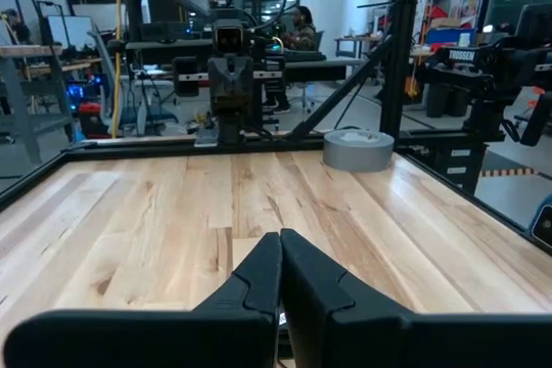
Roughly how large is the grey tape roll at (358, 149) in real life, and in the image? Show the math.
True size ≈ 12.6 cm
Opposite edges: (324, 148), (392, 152)
Size in pixels = √((392 − 324)² + (152 − 148)²) = 68 px
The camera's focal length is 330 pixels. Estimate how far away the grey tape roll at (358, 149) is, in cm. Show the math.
Distance = focal length × true size ÷ size in pixels = 330 × 12.6 ÷ 68 = 61.1 cm
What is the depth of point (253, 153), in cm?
72.0
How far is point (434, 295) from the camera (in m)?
0.338
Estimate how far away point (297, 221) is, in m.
0.471
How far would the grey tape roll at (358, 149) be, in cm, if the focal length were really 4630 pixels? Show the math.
Distance = focal length × true size ÷ size in pixels = 4630 × 12.6 ÷ 68 = 857.9 cm
